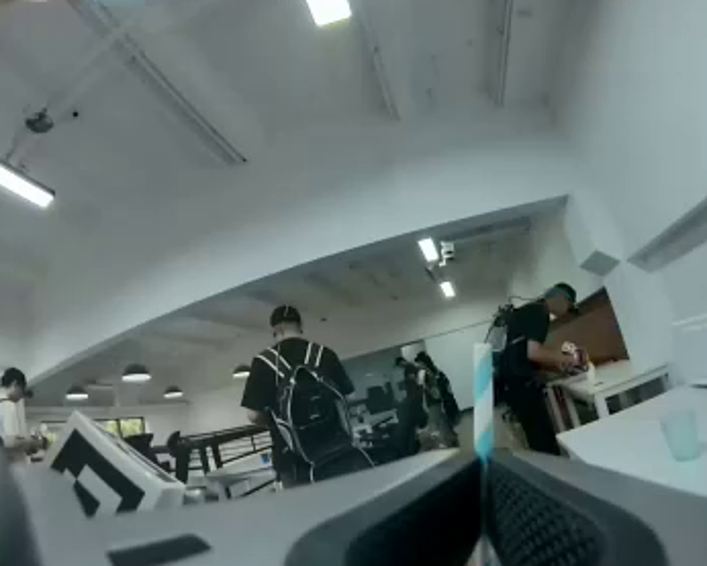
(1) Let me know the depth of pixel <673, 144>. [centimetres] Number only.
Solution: 85.6
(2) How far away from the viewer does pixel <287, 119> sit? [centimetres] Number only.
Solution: 281.4
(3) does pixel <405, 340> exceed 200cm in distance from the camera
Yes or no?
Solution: yes
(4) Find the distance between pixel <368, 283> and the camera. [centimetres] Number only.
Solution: 604.4
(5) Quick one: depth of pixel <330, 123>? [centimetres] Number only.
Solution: 282.5
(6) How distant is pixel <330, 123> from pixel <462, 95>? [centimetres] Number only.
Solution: 122.4
